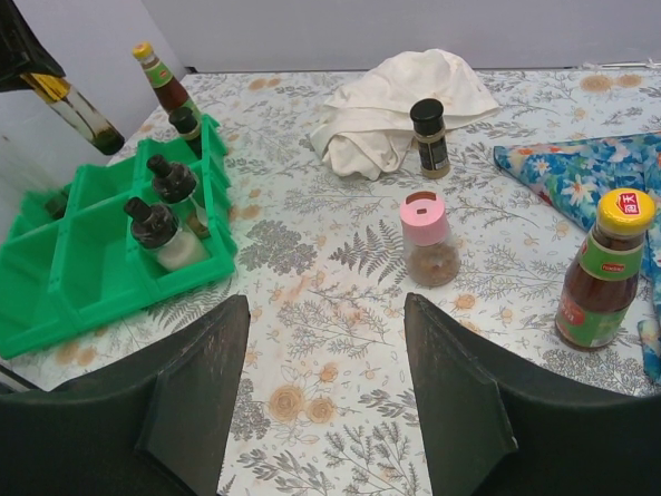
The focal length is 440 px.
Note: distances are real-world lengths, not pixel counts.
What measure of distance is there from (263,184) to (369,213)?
0.654ft

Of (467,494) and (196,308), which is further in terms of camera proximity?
(196,308)

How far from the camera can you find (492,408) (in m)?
0.071

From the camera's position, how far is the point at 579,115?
1.958 ft

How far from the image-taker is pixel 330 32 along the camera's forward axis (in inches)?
32.07

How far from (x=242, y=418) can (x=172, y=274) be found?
213 millimetres

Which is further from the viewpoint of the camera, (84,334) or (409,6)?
(409,6)

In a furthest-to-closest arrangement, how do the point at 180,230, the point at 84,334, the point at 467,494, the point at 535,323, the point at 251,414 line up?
1. the point at 84,334
2. the point at 180,230
3. the point at 251,414
4. the point at 535,323
5. the point at 467,494

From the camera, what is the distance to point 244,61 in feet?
3.149

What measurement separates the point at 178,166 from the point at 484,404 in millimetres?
581

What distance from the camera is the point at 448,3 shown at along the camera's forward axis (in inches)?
26.95

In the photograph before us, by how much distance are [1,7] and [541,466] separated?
0.630 metres

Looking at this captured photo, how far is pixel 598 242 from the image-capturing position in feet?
1.023

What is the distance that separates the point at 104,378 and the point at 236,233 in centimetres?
59.3

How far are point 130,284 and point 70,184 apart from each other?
293 mm

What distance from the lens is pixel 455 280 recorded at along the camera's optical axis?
0.506 m

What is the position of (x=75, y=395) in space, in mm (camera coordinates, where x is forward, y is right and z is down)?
(64, -38, 22)

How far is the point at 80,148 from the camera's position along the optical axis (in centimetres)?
88.4

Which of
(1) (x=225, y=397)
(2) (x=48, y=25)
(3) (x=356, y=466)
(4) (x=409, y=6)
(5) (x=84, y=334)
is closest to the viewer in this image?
(1) (x=225, y=397)

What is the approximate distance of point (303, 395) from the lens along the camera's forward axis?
0.478m

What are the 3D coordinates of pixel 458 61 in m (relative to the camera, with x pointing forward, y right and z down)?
(0.684, 0.201, -0.292)

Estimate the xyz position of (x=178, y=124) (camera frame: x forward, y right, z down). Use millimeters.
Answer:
(698, -243, -198)

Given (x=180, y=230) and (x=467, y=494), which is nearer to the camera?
(x=467, y=494)
